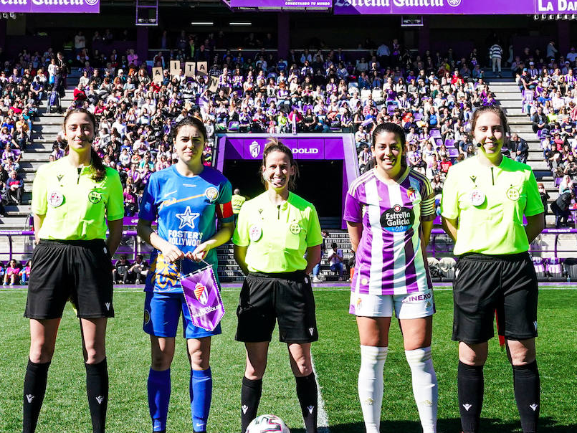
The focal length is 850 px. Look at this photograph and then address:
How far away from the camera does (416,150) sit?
26.0 metres

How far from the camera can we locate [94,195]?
5.25 meters

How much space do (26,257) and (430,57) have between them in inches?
755

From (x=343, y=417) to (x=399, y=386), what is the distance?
1.22 metres

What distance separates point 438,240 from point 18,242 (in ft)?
33.3

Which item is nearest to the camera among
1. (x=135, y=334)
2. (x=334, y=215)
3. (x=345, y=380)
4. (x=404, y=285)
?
(x=404, y=285)

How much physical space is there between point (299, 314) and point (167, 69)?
1111 inches

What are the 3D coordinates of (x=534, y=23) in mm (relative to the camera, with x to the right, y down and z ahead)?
(10260, -8062, 35520)

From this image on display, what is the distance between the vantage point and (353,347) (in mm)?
9563

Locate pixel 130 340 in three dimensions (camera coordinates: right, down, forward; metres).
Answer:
(-1.90, 1.48, 10.26)

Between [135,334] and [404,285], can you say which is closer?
[404,285]

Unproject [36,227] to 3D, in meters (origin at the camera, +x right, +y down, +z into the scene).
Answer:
(-1.60, 0.07, 5.42)

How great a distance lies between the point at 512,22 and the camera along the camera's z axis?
117 ft

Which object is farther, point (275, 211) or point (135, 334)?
point (135, 334)

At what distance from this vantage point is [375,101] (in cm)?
2983

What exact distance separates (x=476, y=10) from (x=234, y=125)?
11481 millimetres

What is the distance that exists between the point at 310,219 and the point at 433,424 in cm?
145

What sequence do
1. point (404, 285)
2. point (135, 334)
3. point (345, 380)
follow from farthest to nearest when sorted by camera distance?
point (135, 334) > point (345, 380) > point (404, 285)

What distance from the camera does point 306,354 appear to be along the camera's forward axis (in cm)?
534

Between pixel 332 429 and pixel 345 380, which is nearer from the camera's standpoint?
pixel 332 429

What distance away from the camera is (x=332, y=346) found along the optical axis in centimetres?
962

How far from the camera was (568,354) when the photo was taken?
353 inches

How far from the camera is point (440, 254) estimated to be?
20863mm
